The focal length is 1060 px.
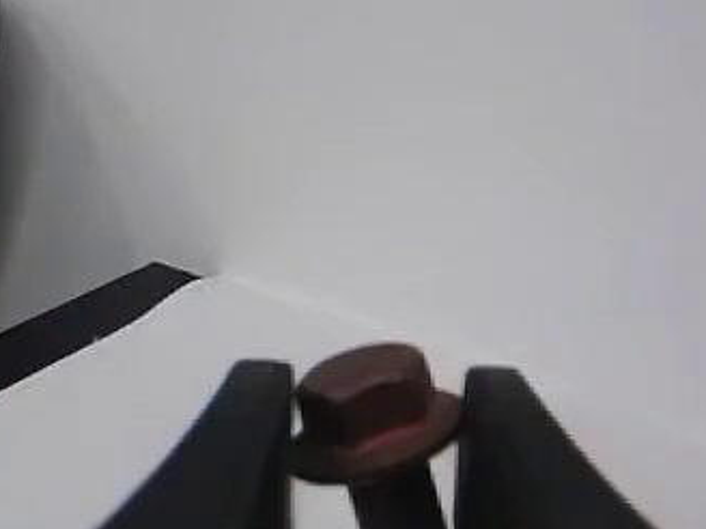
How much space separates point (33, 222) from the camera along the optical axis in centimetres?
101.6

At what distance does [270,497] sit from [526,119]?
688mm

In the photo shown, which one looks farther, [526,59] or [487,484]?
[526,59]

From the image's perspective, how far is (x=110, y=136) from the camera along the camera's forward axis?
3.095 feet

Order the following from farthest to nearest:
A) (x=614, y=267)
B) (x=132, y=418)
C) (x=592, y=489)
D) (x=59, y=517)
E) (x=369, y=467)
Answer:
(x=614, y=267)
(x=132, y=418)
(x=59, y=517)
(x=369, y=467)
(x=592, y=489)

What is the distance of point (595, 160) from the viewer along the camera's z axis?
2.486 feet

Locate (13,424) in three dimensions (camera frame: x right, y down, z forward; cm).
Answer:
(-21.4, 10.0, 68.8)

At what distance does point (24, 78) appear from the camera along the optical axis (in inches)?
37.90

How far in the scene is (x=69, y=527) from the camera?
23.53 inches

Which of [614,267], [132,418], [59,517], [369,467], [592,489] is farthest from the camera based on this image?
[614,267]

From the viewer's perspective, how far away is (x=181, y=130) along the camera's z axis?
90.8cm

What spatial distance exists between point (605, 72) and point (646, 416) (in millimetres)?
250

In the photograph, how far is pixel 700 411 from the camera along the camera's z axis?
0.778m

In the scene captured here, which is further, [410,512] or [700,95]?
[700,95]

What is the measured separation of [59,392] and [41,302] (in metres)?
0.334

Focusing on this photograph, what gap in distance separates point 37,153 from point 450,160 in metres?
0.409

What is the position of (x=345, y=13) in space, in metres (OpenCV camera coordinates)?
(-0.006, -0.193, 0.804)

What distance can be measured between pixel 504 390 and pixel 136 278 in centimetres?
83.4

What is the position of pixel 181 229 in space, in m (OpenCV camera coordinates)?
(-0.152, -0.032, 0.944)

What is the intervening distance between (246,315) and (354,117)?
7.22 inches

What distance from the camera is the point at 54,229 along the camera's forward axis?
1007 millimetres

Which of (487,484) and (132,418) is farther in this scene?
(132,418)

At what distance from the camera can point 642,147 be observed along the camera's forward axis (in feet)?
2.426
